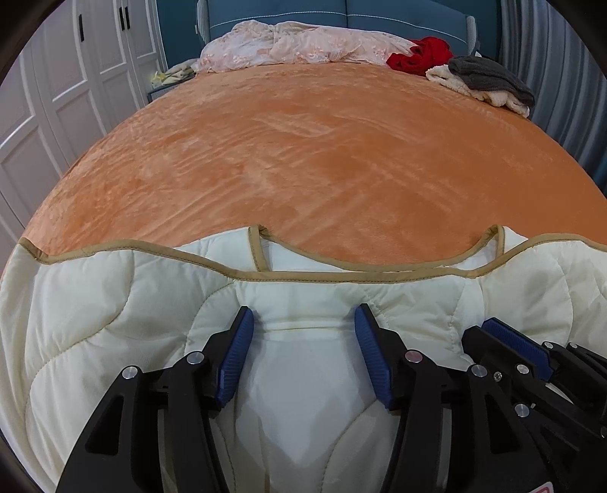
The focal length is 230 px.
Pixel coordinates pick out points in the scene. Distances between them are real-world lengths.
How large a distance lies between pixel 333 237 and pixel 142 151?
13.76 inches

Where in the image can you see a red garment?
(421, 55)

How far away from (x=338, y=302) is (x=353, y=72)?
0.818 metres

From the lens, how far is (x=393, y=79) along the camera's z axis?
1.850 ft

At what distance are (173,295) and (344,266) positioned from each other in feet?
0.323

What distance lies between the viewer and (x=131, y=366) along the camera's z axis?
2.42 inches

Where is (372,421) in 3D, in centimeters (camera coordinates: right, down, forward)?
(2.9, 7.2, 8.1)

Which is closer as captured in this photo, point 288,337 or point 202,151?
point 288,337

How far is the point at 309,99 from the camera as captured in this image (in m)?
0.368

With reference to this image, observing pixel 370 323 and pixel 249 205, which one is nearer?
pixel 370 323

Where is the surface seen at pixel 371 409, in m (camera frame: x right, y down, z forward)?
(0.030, 0.069, 0.086)

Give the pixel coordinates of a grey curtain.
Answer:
(562, 76)

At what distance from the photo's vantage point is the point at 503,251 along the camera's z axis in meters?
0.125

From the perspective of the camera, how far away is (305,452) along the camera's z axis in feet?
0.247

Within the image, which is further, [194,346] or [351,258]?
[351,258]

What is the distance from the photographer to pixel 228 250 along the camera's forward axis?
0.139m

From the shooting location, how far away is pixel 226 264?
0.443ft

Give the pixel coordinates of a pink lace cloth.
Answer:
(304, 46)

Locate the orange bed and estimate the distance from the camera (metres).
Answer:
(304, 152), 0.235 metres

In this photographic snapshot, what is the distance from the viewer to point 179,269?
11.0 cm

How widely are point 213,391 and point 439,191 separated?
0.742 feet

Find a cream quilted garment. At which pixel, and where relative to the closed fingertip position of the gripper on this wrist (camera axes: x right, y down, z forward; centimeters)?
(315, 300), offset (0.6, -1.1, -0.8)
